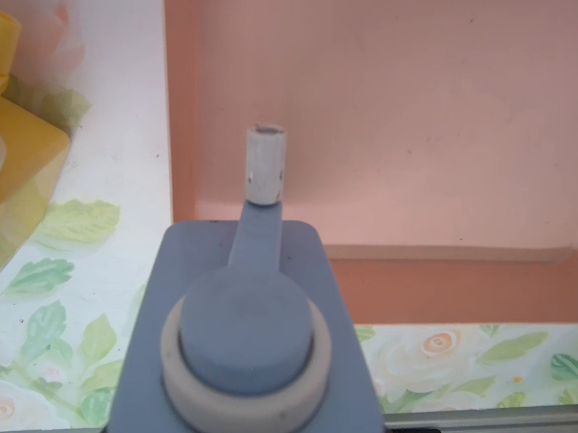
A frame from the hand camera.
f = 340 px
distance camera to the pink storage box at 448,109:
18.4 cm
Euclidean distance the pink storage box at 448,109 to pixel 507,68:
3.1 cm
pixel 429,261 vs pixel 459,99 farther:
Pixel 429,261
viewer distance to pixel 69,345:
21.5 cm
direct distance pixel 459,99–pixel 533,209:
9.2 cm
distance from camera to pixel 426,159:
19.5 cm
